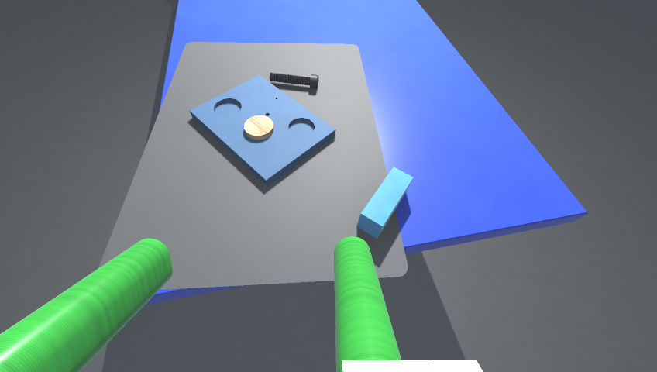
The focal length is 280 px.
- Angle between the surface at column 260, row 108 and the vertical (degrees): 90°
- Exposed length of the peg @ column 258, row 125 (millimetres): 9 millimetres
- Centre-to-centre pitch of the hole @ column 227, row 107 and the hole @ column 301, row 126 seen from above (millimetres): 129 millimetres
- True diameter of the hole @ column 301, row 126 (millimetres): 41 millimetres
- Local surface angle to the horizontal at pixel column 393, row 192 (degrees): 0°
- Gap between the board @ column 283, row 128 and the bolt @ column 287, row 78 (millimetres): 7 millimetres
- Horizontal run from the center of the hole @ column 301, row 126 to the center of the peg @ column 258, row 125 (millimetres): 65 millimetres
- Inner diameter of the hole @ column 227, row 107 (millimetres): 45 millimetres
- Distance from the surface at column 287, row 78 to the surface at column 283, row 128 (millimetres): 125 millimetres
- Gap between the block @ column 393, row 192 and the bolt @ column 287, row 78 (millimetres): 225 millimetres
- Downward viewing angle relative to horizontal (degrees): 56°
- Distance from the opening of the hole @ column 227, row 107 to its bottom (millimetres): 7 millimetres
